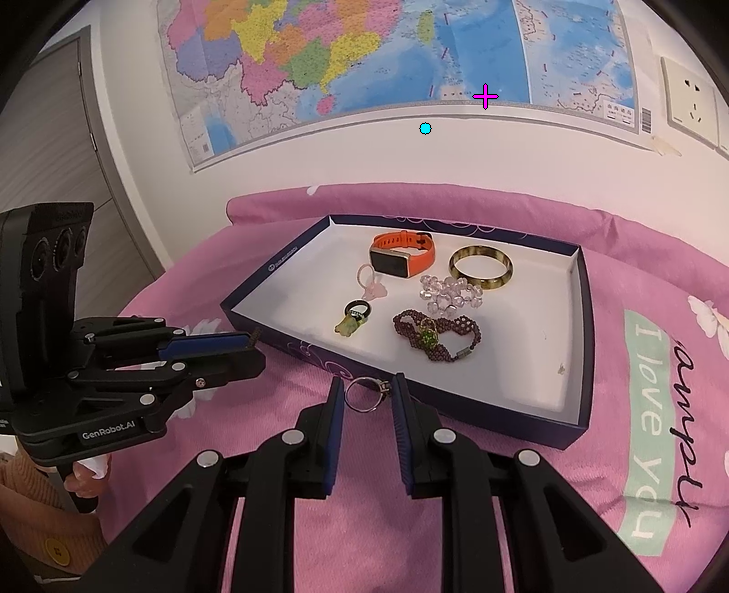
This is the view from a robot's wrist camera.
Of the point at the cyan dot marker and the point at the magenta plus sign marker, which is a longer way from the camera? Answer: The point at the cyan dot marker
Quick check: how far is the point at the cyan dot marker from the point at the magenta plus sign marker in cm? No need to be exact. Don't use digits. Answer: Nine centimetres
